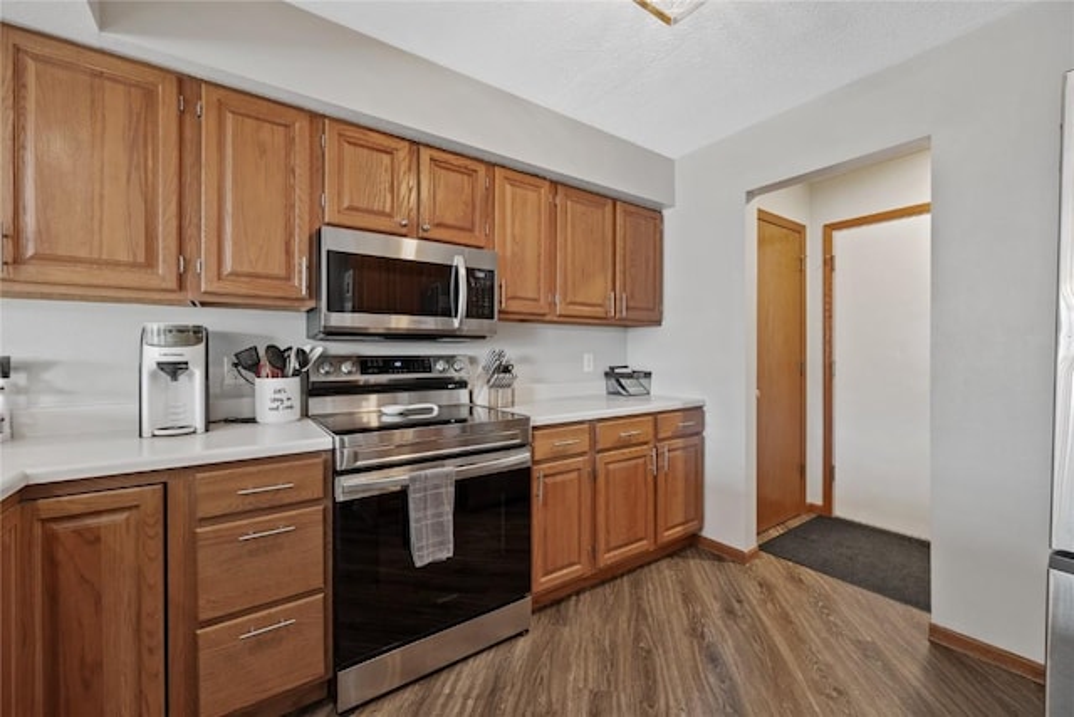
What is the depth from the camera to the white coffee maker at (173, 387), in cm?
165.5
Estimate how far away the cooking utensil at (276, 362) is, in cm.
192.3
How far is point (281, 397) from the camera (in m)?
1.893
